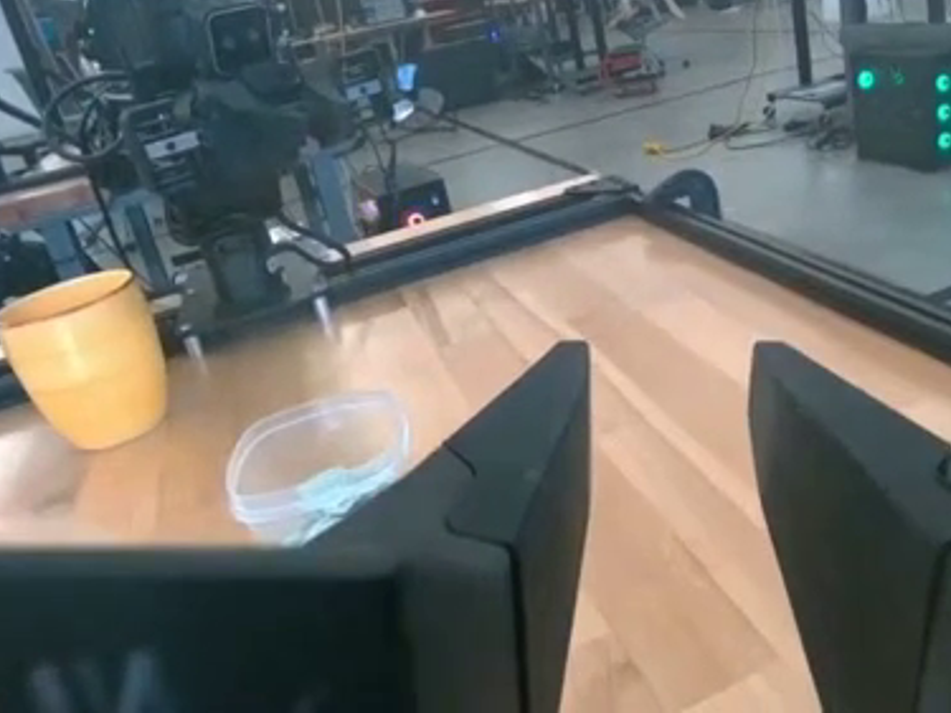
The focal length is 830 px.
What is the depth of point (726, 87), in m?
4.950
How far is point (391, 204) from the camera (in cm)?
296.4
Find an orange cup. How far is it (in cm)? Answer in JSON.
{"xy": [79, 341], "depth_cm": 51.9}
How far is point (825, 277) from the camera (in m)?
0.563
